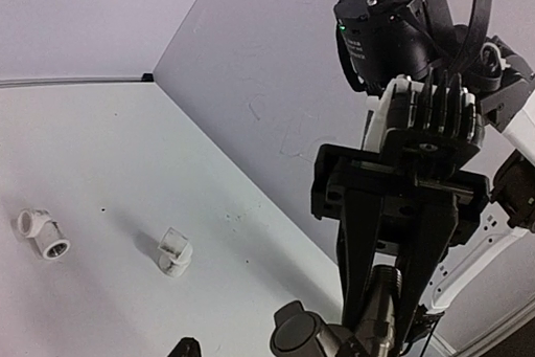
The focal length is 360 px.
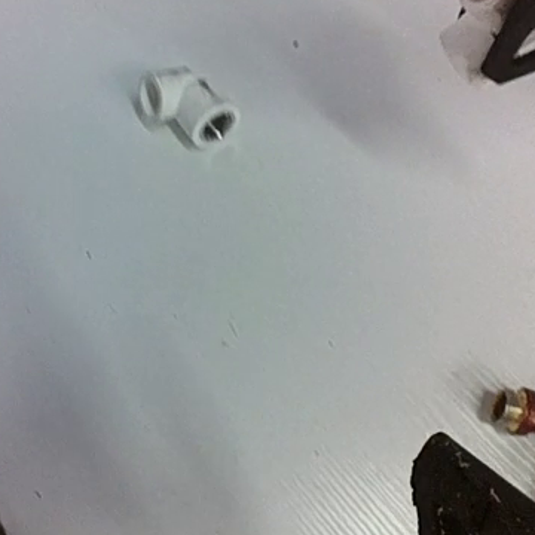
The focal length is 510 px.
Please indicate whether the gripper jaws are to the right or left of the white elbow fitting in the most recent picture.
Right
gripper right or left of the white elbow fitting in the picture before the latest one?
Right
